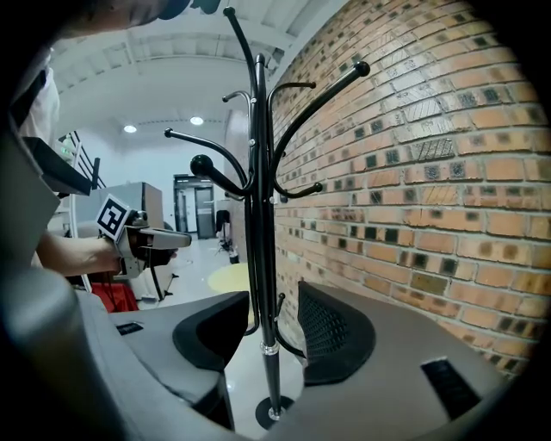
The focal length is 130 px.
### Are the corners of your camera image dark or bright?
The corners of the image are dark.

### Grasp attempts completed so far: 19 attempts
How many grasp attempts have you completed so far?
I have completed 19 grasp attempts so far.

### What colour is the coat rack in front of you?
The coat rack is black.

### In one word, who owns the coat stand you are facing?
Unknown

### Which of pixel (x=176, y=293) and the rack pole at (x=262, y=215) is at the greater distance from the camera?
Pixel (x=176, y=293).

